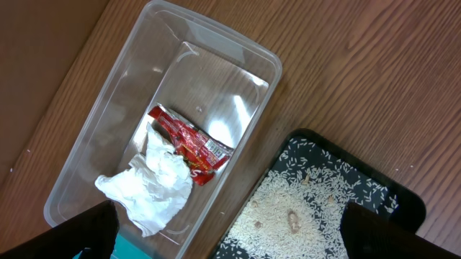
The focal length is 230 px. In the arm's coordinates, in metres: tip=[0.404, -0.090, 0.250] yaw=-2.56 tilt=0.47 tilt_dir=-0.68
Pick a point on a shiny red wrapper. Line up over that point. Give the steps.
Shiny red wrapper: at (189, 140)
Going straight down, the gripper lands at: (255, 155)
Error right in the picture: about -0.096 m
Error up in the picture: about 0.022 m
Picture right, in the arm's axes = (cos(yaw), sin(yaw)) = (cos(-2.56), sin(-2.56)) = (-0.836, -0.549)
Picture up, in the arm's axes = (-sin(yaw), cos(yaw)) = (0.549, -0.836)
Move = error right * picture right + error up * picture up = -0.096 * (-0.836, -0.549) + 0.022 * (0.549, -0.836) = (0.092, 0.034) m
New position = tip + move = (0.404, -0.090) + (0.092, 0.034) = (0.496, -0.056) m
Length of the move = sqrt(0.092^2 + 0.034^2) = 0.098 m
Already lined up (within 0.02 m)? 0.098 >= 0.02, so no
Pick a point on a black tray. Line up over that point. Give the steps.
Black tray: at (403, 201)
Going straight down, the gripper lands at: (255, 155)
Error right in the picture: about 0.197 m
Error up in the picture: about -0.058 m
Picture right, in the arm's axes = (cos(yaw), sin(yaw)) = (cos(-2.56), sin(-2.56)) = (-0.836, -0.549)
Picture up, in the arm's axes = (-sin(yaw), cos(yaw)) = (0.549, -0.836)
Move = error right * picture right + error up * picture up = 0.197 * (-0.836, -0.549) + (-0.058) * (0.549, -0.836) = (-0.197, -0.060) m
New position = tip + move = (0.404, -0.090) + (-0.197, -0.060) = (0.207, -0.150) m
Length of the move = sqrt((-0.197)^2 + (-0.060)^2) = 0.206 m
Already lined up (within 0.02 m)? 0.206 >= 0.02, so no
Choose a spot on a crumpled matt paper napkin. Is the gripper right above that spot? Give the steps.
Crumpled matt paper napkin: at (155, 183)
Going straight down, the gripper lands at: (255, 155)
Error right in the picture: about -0.145 m
Error up in the picture: about -0.041 m
Picture right, in the arm's axes = (cos(yaw), sin(yaw)) = (cos(-2.56), sin(-2.56)) = (-0.836, -0.549)
Picture up, in the arm's axes = (-sin(yaw), cos(yaw)) = (0.549, -0.836)
Move = error right * picture right + error up * picture up = -0.145 * (-0.836, -0.549) + (-0.041) * (0.549, -0.836) = (0.099, 0.114) m
New position = tip + move = (0.404, -0.090) + (0.099, 0.114) = (0.503, 0.024) m
Length of the move = sqrt(0.099^2 + 0.114^2) = 0.151 m
Lined up (within 0.02 m)? 0.151 >= 0.02, so no
